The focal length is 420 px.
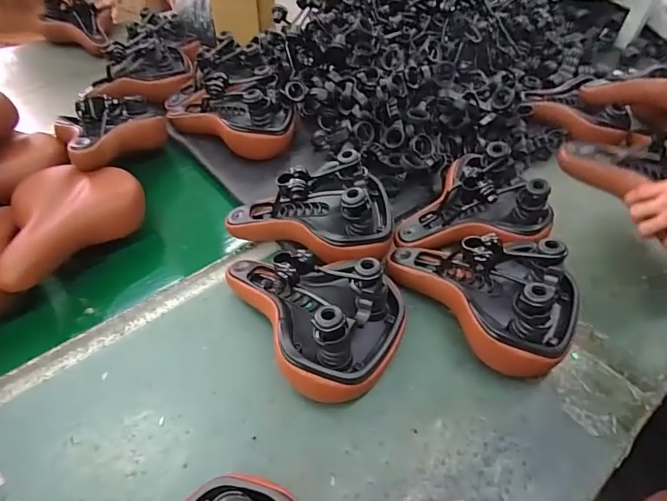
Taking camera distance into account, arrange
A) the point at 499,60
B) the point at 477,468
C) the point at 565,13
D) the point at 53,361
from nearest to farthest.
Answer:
the point at 477,468, the point at 53,361, the point at 499,60, the point at 565,13

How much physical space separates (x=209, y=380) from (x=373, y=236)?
0.298 m

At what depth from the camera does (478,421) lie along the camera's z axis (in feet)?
1.667

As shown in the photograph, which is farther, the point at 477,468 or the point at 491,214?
the point at 491,214

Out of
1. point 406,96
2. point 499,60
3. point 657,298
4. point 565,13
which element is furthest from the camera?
point 565,13

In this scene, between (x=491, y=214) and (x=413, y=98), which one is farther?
(x=413, y=98)

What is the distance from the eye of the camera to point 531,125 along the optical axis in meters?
0.948

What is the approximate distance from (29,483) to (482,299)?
0.569 m

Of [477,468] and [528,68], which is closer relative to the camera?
[477,468]

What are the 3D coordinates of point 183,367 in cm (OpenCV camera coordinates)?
(-19.3, 15.1, 53.2)

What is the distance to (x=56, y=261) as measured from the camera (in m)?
0.561

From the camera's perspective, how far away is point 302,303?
1.810 feet

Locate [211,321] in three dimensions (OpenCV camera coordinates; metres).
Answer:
(-0.173, 0.101, 0.588)

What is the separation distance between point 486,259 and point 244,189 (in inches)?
17.35

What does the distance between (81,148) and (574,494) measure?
793 mm

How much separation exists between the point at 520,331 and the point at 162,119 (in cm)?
71.9

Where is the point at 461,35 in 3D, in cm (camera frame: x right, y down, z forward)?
(30.0, -50.5, 100.9)

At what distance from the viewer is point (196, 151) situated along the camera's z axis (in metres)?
0.815

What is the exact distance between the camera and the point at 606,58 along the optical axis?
119.2 centimetres

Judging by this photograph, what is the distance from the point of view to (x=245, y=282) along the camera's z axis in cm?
56.8

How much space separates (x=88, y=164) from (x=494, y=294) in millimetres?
638

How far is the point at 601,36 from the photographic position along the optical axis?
1252mm

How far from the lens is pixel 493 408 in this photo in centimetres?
51.9
